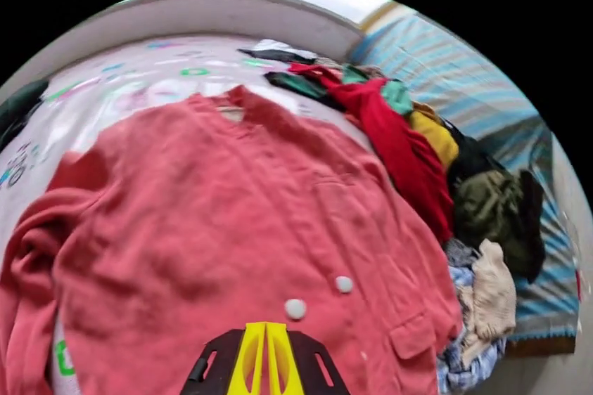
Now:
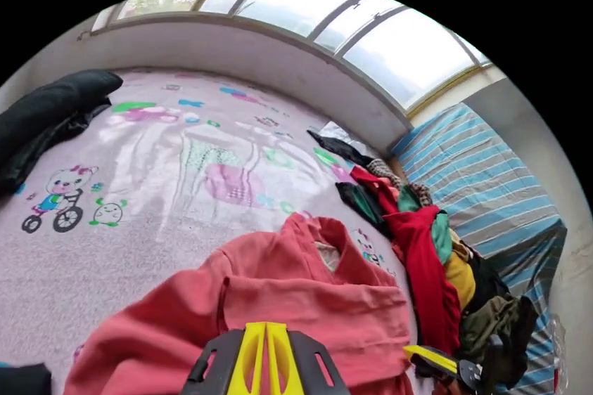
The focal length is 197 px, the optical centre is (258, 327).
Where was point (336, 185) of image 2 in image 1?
[264, 75]
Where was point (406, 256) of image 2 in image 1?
[362, 120]
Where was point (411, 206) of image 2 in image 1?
[357, 80]
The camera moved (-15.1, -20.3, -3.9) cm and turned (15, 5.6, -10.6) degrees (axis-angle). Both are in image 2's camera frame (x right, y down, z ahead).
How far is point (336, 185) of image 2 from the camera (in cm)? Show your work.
Same point in image 1: (264, 75)
Lens distortion: too large to triangulate
Estimated depth ≈ 54.4 cm
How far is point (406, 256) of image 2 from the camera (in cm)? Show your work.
Same point in image 1: (362, 120)
Lens distortion: too large to triangulate
Estimated depth ≈ 57.0 cm
